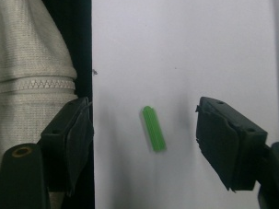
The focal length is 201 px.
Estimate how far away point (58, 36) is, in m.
0.17
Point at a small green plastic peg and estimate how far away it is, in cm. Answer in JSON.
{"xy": [154, 128], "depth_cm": 11.4}
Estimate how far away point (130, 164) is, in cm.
11.9
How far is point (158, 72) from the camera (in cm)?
11.9
